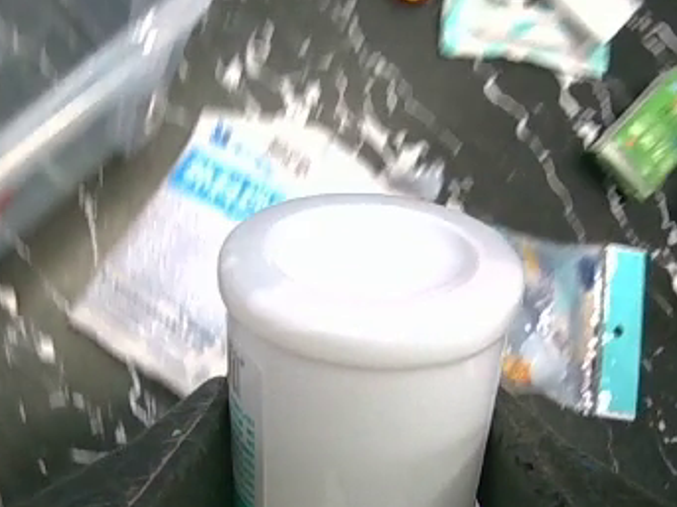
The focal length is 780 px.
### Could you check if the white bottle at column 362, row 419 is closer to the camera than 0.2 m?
yep

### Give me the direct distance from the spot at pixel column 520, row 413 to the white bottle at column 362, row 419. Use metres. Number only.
0.032

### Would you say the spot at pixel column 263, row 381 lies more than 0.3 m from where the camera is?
nope

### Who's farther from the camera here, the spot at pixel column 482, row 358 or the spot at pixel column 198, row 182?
spot at pixel column 198, row 182

